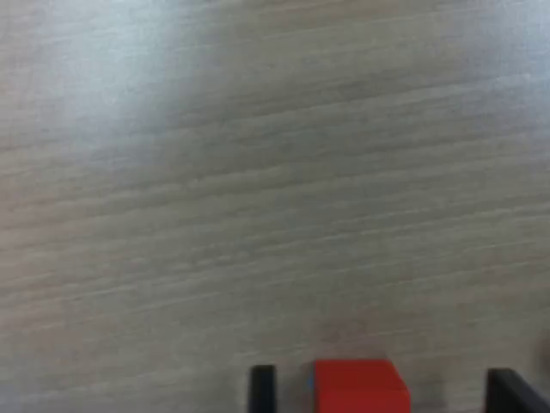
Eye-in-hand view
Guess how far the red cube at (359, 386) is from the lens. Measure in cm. 15.2
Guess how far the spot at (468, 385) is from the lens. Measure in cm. 17.5
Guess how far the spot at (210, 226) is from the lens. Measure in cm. 17.2
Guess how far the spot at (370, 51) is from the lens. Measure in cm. 16.9
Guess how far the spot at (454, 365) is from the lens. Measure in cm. 17.4
